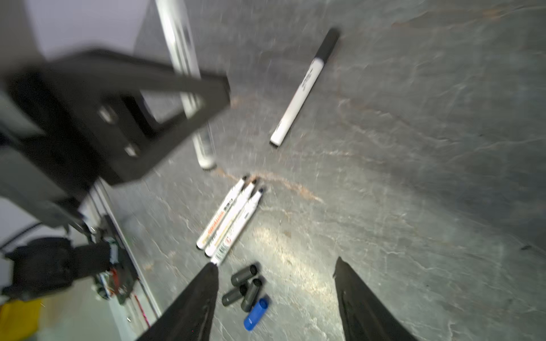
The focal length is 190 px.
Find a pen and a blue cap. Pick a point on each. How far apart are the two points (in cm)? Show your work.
Pen: at (234, 192), depth ≈ 25.2 cm
Blue cap: at (258, 310), depth ≈ 21.6 cm
Difference across the image ≈ 12.5 cm
Depth difference = 25.2 - 21.6 = 3.6 cm
Distance = √(difference across the image² + depth difference²) = √(12.5² + 3.6²) = 13.0 cm
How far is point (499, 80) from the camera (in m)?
0.15
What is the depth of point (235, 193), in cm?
25.1
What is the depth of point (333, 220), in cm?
19.6
